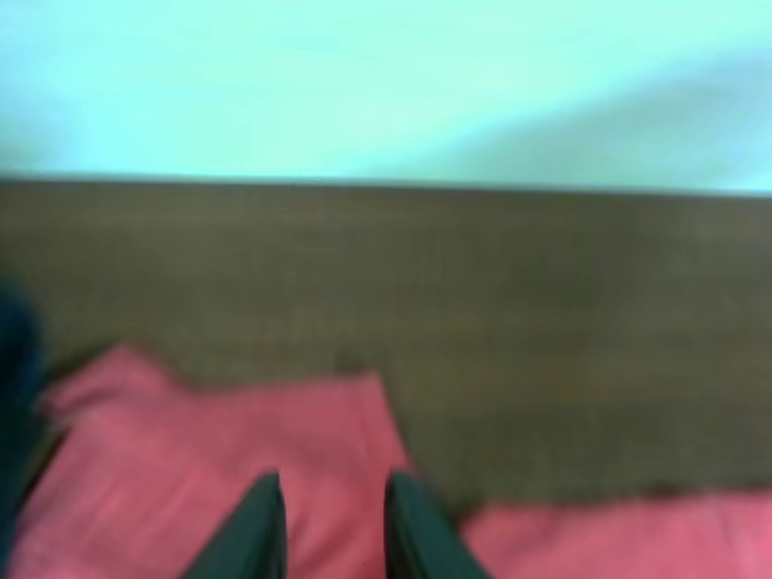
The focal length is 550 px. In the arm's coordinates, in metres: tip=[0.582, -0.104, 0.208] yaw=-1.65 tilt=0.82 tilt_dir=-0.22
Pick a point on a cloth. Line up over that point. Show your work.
Cloth: pixel (167, 448)
Where the gripper would land: (275, 503)
Offset right in the image ≈ -0.056 m
Offset up in the image ≈ 0.026 m
Image right, in the arm's axes = (cos(yaw), sin(yaw)) = (cos(-1.65), sin(-1.65)) = (-0.079, -0.997)
Image up, in the arm's axes = (-sin(yaw), cos(yaw)) = (0.997, -0.079)
Move = offset right * image right + offset up * image up = -0.056 * (-0.079, -0.997) + 0.026 * (0.997, -0.079) = (0.030, 0.054) m
New position = tip + move = (0.582, -0.104) + (0.030, 0.054) = (0.612, -0.050) m
Length of the move = sqrt(0.030^2 + 0.054^2) = 0.062 m
Already lined up (within 0.02 m)? 0.062 >= 0.02, so no
